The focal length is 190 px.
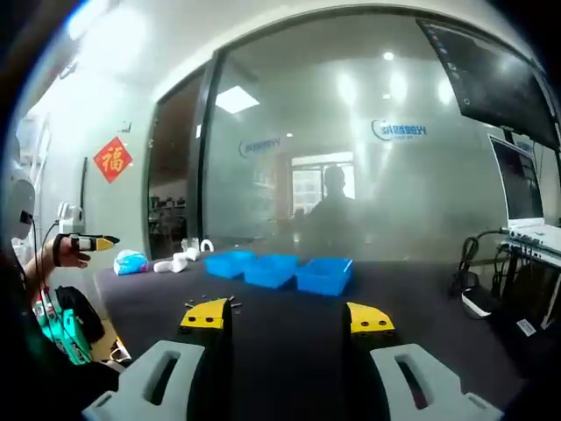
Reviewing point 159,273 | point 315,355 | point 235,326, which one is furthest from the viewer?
point 159,273

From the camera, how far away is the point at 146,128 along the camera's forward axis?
4.297 ft

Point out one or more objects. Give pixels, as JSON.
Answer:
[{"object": "red diamond-shaped paper sign", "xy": [113, 159]}]

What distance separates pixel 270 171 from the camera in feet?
2.71

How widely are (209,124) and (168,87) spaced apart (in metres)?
1.07

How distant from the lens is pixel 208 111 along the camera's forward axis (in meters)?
0.97

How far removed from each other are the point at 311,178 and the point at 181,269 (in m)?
0.61

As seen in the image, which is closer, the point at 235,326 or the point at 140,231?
the point at 235,326

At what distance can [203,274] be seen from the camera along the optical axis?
54.9 cm

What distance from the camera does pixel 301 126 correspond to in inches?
29.81

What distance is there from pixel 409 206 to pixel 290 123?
62.0 centimetres

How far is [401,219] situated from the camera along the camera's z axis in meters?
0.61

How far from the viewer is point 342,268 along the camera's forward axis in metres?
0.52

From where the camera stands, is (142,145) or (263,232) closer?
(263,232)

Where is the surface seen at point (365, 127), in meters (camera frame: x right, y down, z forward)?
(0.300, -0.358, 0.649)

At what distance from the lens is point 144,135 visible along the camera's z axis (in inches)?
51.14

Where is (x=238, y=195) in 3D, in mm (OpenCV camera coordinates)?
(-260, -105, 904)

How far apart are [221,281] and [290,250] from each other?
14.53 inches
